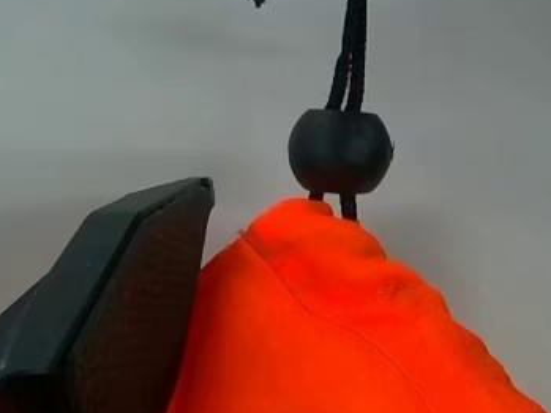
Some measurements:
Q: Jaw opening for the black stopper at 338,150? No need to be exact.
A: 2 cm
